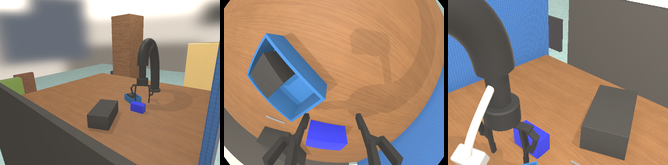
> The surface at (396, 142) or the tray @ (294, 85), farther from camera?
The surface at (396, 142).
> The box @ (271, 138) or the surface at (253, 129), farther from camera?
The surface at (253, 129).
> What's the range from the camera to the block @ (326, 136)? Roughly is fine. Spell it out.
Fourteen centimetres.
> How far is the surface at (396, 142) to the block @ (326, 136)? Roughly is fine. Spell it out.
Thirty-nine centimetres.
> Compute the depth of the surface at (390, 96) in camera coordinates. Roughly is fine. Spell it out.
Fifteen centimetres.
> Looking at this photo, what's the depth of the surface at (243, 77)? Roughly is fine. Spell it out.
Twelve centimetres.
